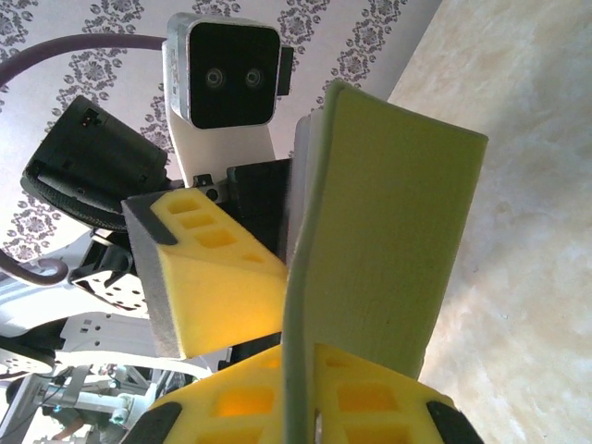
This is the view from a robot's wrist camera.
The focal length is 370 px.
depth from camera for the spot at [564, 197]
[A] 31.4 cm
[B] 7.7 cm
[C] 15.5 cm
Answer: A
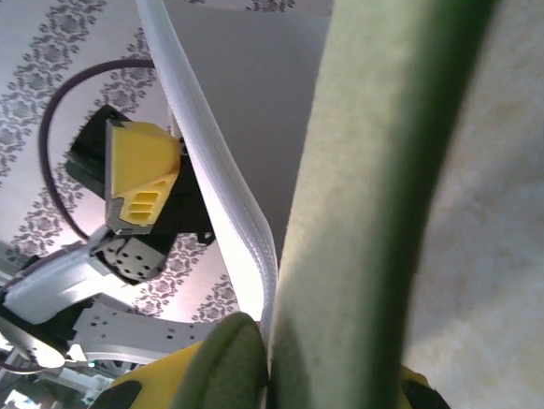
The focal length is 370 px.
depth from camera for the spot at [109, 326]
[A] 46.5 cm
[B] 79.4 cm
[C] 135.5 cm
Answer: A
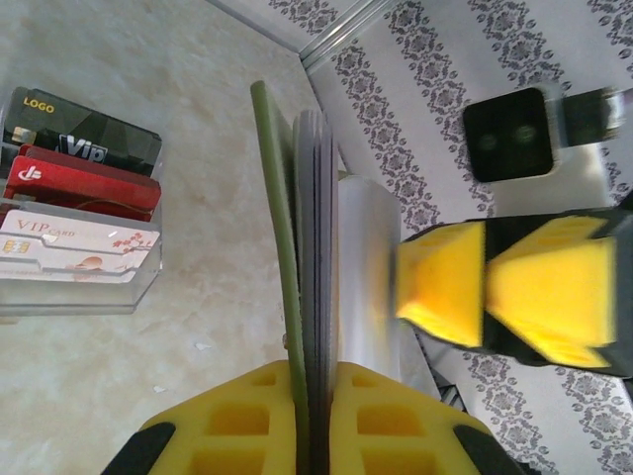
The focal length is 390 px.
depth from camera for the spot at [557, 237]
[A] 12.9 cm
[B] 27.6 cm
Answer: A
